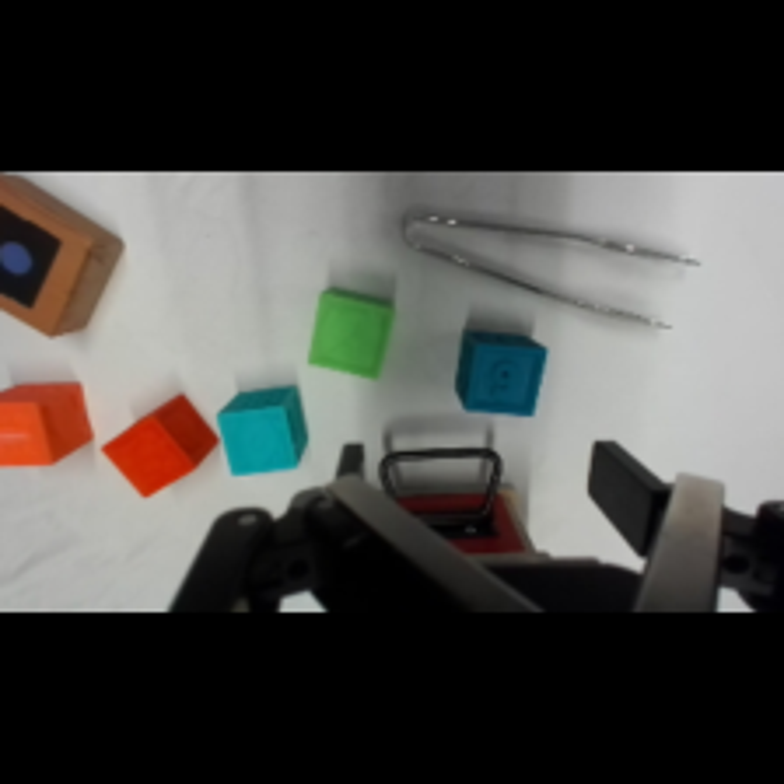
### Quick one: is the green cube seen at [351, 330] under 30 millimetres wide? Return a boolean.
false

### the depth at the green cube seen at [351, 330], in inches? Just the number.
12.5

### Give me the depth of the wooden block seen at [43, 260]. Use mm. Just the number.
310

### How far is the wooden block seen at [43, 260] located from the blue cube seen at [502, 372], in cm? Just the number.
35.0

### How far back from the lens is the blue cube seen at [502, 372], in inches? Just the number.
12.8

